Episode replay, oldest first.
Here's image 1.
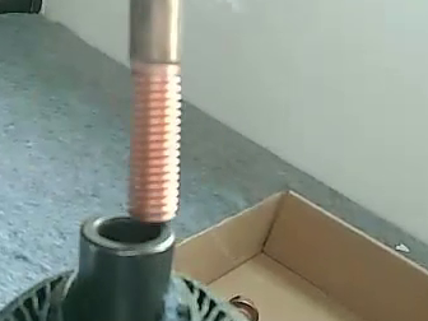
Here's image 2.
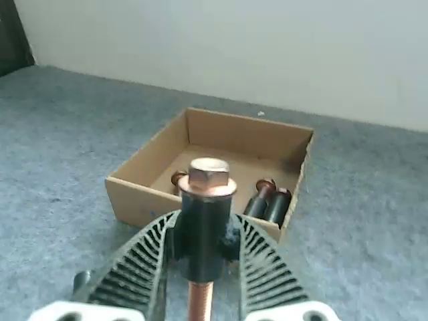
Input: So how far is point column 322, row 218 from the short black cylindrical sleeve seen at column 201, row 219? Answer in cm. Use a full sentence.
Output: The Euclidean distance from point column 322, row 218 to the short black cylindrical sleeve seen at column 201, row 219 measures 21.1 centimeters.
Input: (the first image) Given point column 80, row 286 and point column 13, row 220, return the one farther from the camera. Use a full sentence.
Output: Between point column 13, row 220 and point column 80, row 286, the one that lies farther from the camera is point column 13, row 220.
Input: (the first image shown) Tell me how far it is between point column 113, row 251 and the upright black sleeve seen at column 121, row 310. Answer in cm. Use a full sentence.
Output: The straight-line distance between point column 113, row 251 and the upright black sleeve seen at column 121, row 310 is 1.2 centimeters.
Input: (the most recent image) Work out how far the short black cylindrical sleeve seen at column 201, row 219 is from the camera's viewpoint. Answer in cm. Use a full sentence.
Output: The short black cylindrical sleeve seen at column 201, row 219 is at a depth of 10.5 centimeters.
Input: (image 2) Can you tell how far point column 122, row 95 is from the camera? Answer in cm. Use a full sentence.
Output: Along the camera's viewing axis, point column 122, row 95 is 54.4 centimeters out.
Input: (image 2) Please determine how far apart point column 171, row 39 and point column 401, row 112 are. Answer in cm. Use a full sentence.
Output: In the real scene, point column 171, row 39 and point column 401, row 112 are separated by 36.8 centimeters, point to point.
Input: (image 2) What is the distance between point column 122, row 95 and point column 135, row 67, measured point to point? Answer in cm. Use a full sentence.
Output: Measured in 3D, the distance from point column 122, row 95 to point column 135, row 67 is 6.7 centimeters.
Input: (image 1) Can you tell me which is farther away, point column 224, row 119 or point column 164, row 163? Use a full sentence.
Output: In terms of distance to the camera, between point column 224, row 119 and point column 164, row 163 the larger belongs to point column 224, row 119.
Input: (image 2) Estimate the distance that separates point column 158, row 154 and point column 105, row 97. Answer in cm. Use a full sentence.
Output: Point column 105, row 97 lies at a distance from point column 158, row 154 of about 27.4 centimeters.
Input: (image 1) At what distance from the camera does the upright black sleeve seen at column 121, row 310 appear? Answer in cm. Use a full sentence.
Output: Judging by eye, the upright black sleeve seen at column 121, row 310 is 10.4 centimeters from the camera.
